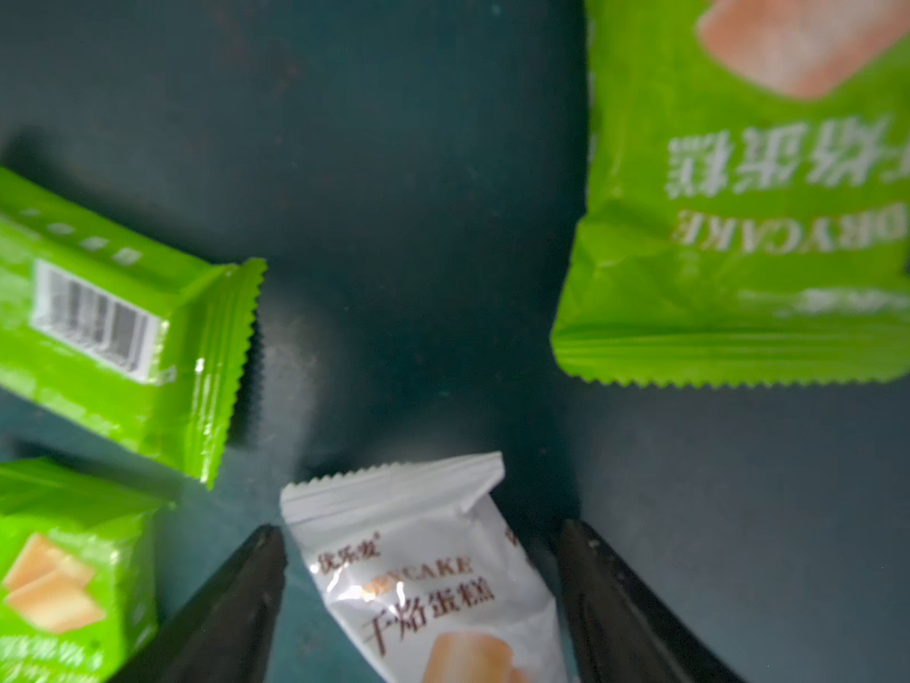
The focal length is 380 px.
Prompt: the white packet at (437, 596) less than 1.4 cm from the end effector fingertips
Yes or no?
Response: no

